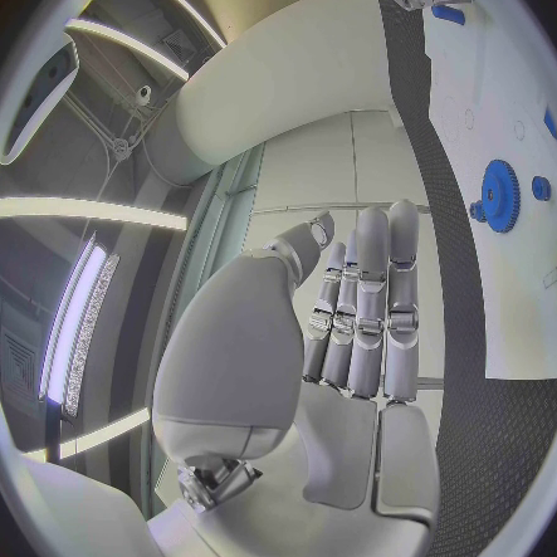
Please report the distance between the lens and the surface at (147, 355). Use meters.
1.53 m
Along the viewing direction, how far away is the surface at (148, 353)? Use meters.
1.53 m
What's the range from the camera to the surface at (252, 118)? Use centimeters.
110 cm
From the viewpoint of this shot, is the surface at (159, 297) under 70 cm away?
no
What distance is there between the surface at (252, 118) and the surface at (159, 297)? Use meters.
1.68 m
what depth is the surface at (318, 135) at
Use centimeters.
129 cm
